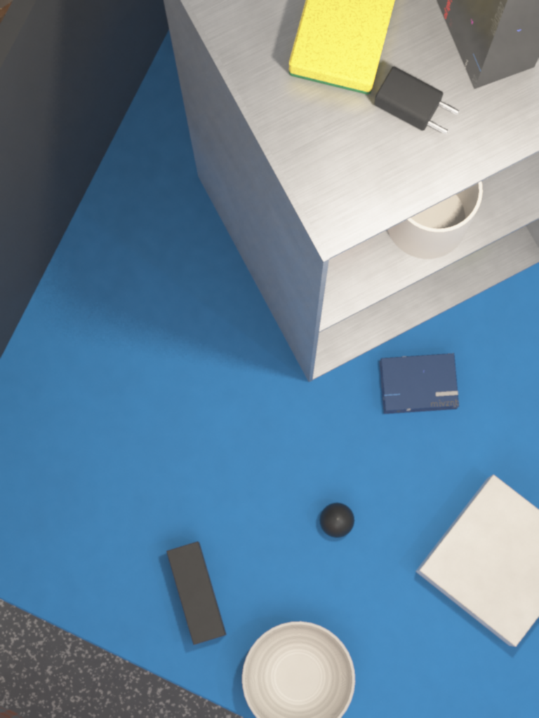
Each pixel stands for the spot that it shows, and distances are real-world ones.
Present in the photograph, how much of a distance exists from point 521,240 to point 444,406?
24.0cm

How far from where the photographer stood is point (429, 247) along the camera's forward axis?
4.627 ft

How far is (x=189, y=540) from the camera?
5.664 feet

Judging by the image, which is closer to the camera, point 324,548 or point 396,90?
point 396,90

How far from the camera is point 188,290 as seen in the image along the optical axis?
5.841 ft

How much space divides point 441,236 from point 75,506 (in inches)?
24.57

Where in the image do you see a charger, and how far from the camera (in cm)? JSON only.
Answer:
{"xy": [411, 99], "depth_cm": 113.5}

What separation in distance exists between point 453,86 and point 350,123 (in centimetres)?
9.1

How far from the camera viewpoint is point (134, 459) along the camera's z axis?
5.722 feet

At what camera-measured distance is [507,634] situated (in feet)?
5.43

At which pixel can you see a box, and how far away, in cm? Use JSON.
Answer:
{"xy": [491, 561], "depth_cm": 166.9}

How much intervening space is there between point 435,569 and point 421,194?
0.65 metres

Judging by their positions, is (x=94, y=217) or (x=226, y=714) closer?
(x=94, y=217)

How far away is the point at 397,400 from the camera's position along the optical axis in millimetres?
1725

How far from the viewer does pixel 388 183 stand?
3.770ft

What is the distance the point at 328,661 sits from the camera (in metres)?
1.69

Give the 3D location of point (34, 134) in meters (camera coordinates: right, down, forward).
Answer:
(-0.251, -0.240, 1.500)

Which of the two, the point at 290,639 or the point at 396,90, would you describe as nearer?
the point at 396,90

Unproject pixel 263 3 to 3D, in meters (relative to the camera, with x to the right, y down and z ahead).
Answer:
(-0.005, -0.298, 1.177)
